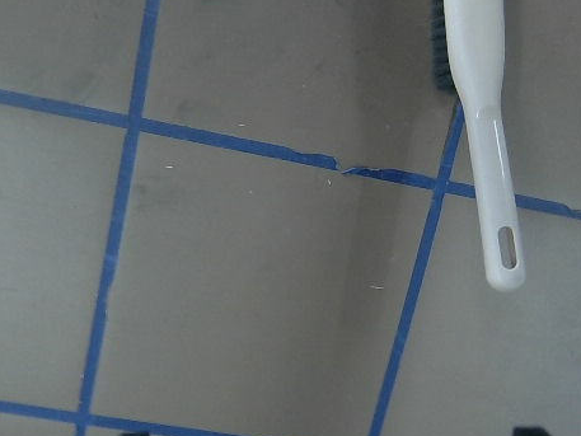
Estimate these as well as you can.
Query: From the camera, how far is the spot at pixel [174, 318], in centimetres? Round it. Digits only.
Result: 46
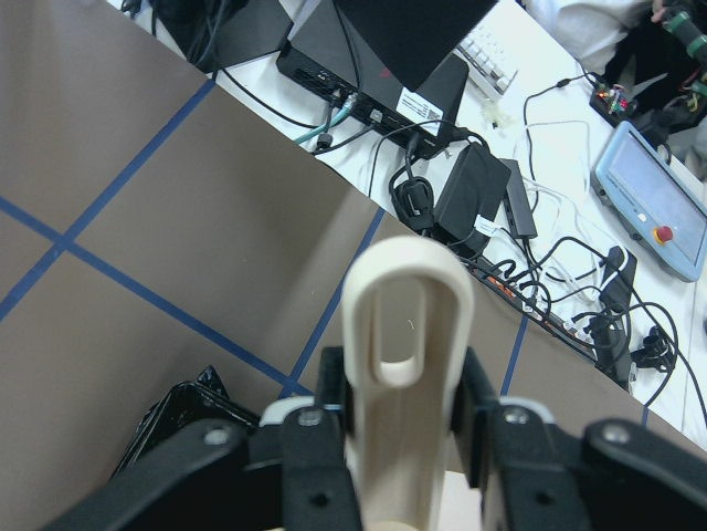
Query: From the camera, how far is the spot at pixel [147, 247], in centimetres? Round it. Digits only.
Result: 51
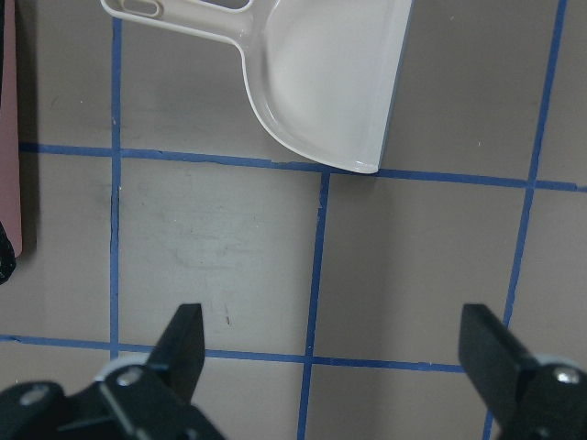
Query: From the camera, how far is the spot at pixel [457, 412], in centimetres? Round it. Digits only.
Result: 52
